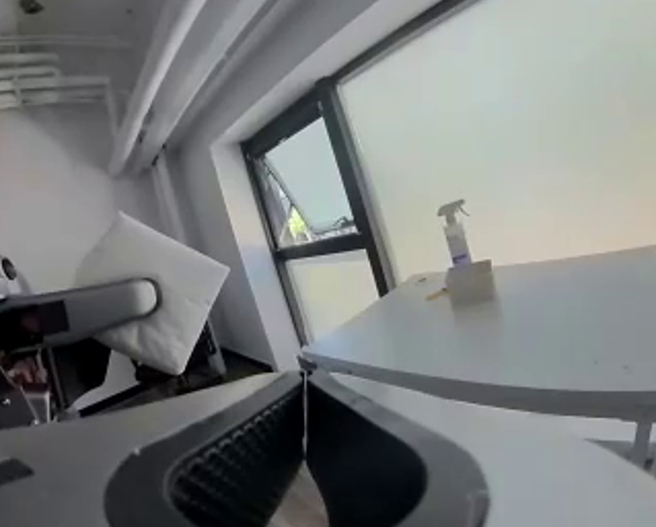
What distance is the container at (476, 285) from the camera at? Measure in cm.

76

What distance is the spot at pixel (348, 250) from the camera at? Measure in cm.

175

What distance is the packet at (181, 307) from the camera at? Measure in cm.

20

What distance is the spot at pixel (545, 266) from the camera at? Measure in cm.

81

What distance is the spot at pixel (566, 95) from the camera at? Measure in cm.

88

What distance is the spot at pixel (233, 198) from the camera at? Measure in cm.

206

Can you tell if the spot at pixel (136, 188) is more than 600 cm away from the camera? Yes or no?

no

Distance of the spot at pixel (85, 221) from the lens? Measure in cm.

219

